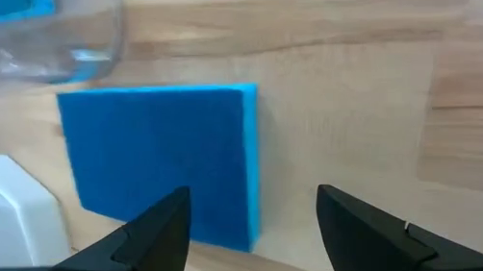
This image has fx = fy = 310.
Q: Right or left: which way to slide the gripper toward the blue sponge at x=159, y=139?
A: Hmm, left.
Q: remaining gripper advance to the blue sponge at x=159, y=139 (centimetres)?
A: 2.7 centimetres in the pointing direction.
